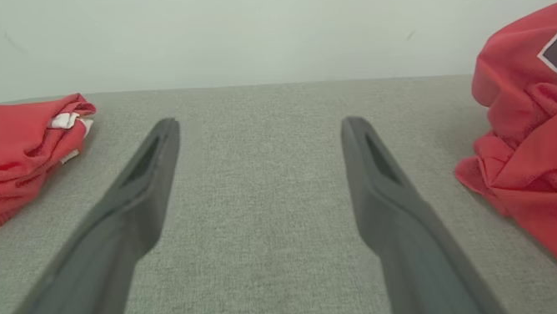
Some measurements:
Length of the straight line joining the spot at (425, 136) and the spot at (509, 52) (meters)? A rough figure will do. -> 0.10
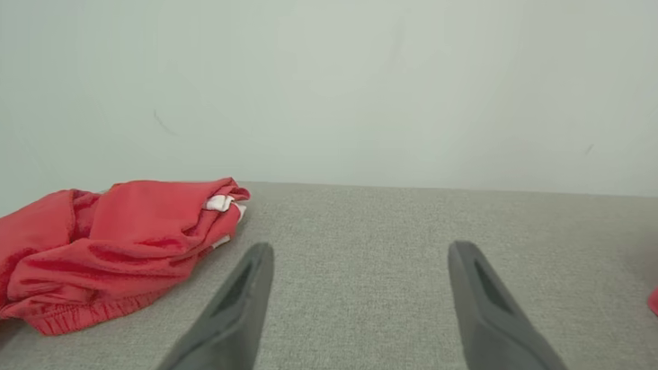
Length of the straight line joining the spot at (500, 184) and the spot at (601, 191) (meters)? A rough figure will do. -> 0.15
